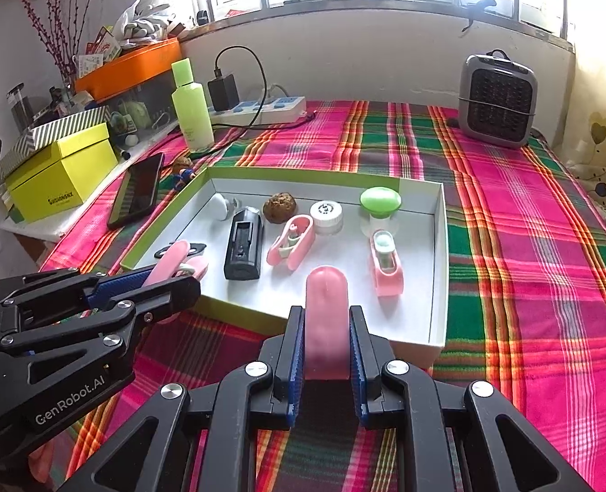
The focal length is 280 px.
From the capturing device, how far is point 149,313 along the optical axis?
113 mm

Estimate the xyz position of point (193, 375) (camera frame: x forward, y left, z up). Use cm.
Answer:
(16.5, 7.5, -8.7)

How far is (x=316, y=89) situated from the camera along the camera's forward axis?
559 millimetres

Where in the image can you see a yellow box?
(61, 172)

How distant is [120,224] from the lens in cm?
29.9

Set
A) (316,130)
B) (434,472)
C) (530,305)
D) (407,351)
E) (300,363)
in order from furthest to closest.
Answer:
(316,130) → (530,305) → (407,351) → (300,363) → (434,472)

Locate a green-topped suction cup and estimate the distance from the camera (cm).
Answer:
[379, 203], 20.7 cm

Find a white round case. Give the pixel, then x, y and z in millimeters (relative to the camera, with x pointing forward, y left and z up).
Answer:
(326, 213), at (226, -19, 26)

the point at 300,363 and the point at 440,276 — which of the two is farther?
the point at 440,276

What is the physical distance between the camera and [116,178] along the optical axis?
1.359ft

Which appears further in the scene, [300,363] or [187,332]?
[187,332]

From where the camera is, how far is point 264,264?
223 millimetres

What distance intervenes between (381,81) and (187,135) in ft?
1.350

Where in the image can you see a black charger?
(244, 243)

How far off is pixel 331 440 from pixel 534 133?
566 mm

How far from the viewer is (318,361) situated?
3.95 inches

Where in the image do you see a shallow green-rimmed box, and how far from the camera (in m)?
(443, 267), 0.160 m

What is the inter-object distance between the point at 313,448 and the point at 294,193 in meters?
0.219

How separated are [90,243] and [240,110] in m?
0.335

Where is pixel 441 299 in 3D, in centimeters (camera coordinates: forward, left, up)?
(15.0, -8.2, -3.2)

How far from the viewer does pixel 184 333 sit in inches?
7.42

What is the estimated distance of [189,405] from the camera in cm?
6.7
